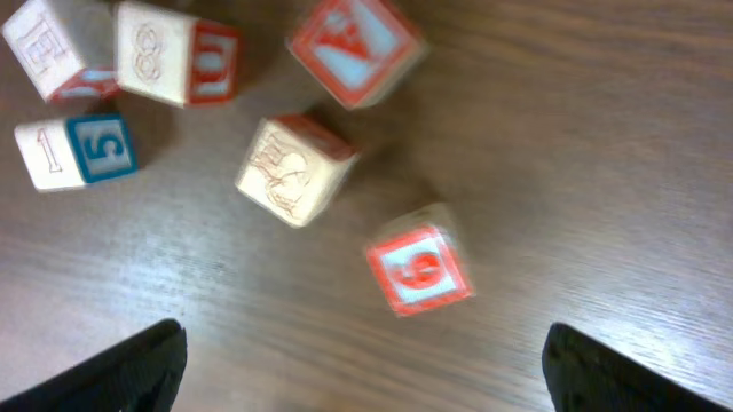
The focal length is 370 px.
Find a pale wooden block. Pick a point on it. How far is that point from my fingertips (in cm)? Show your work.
Where the fingertips would meet: at (362, 341), depth ≈ 9.5 cm
Pale wooden block: at (299, 161), depth ≈ 13.4 cm
Forward = object depth − fingertip depth = 13.4 − 9.5 = 3.9 cm
Right of the fingertips ≈ -2.3 cm
Down from the fingertips ≈ -5.0 cm
Total distance = √(forward² + right² + down²) = √(3.9² + (-2.3)² + (-5.0)²) = 6.7 cm
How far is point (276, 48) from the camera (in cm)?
15.5
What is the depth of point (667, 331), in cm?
14.7
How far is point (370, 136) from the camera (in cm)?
15.5
